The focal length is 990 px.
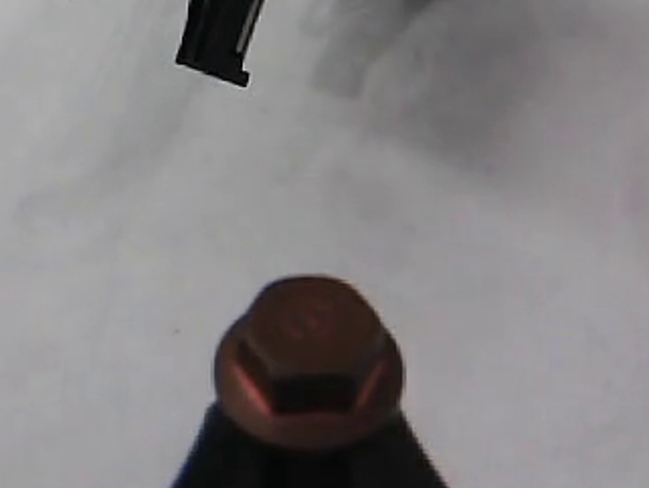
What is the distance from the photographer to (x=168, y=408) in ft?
1.212

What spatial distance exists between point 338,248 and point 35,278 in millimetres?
136

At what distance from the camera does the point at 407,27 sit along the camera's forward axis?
1.249 feet

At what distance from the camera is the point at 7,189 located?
433 mm

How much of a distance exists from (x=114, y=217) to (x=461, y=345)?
0.157 m

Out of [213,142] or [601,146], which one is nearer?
[601,146]

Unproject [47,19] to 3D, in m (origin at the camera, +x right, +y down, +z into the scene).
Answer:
(-0.131, -0.106, 0.457)

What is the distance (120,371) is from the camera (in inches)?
15.05

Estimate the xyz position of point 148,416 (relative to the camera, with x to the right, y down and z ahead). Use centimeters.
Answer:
(-6.6, 6.4, 37.2)

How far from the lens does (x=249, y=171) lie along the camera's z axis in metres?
0.388

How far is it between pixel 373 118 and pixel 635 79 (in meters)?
0.095

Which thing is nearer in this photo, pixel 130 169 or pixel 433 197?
pixel 433 197

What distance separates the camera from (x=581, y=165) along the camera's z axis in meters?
0.338

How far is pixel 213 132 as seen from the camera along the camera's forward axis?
0.400m

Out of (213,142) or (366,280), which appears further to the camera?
(213,142)

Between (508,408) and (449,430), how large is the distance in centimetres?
2.1

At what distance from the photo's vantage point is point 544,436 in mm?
316

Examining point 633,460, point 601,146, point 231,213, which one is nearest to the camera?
point 633,460

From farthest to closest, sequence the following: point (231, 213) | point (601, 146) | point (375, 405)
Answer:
point (231, 213) → point (601, 146) → point (375, 405)

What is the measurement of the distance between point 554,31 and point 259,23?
12.3 cm

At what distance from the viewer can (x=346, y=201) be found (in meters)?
0.367

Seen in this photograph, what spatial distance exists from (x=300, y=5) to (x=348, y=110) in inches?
2.24

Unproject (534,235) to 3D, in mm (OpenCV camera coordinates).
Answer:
(71, -3, 337)
